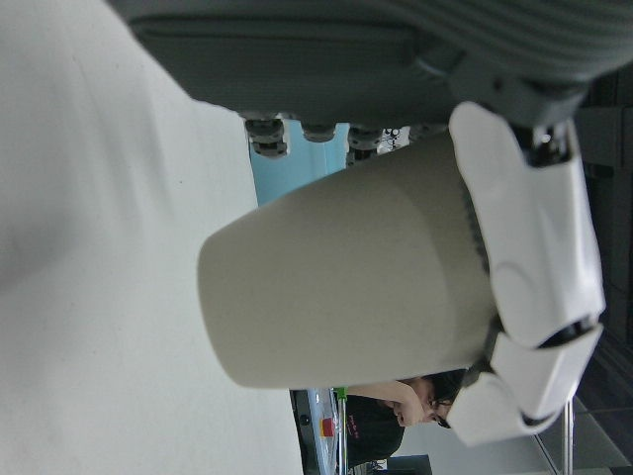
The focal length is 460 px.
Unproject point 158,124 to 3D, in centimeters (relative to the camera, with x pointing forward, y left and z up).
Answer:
(30.3, 10.6, 7.4)

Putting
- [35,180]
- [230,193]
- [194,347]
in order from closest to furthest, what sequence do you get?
[35,180], [194,347], [230,193]

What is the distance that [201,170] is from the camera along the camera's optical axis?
37.4 cm

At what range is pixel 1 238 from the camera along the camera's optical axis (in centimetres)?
16.4

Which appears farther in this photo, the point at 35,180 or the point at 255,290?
the point at 35,180

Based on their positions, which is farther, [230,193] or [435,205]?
[230,193]

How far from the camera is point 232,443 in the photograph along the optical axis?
1.234 ft

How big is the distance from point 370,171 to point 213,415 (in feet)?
0.924

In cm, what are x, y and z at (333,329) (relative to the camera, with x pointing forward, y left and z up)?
(11.2, -0.4, -2.3)

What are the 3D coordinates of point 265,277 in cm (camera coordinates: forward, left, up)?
(11.9, 1.4, -1.1)

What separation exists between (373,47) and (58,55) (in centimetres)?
19.2

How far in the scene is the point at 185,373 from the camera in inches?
11.87

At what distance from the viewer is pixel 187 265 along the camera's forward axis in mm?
325

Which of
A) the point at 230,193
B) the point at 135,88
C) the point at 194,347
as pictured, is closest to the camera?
the point at 135,88

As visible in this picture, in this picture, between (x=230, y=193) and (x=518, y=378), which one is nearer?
(x=518, y=378)

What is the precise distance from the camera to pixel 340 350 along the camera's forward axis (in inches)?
4.48

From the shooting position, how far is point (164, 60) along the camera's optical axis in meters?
0.085

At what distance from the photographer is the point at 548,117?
0.230ft

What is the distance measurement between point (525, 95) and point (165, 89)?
299mm

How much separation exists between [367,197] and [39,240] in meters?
0.143

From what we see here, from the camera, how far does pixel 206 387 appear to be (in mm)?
333
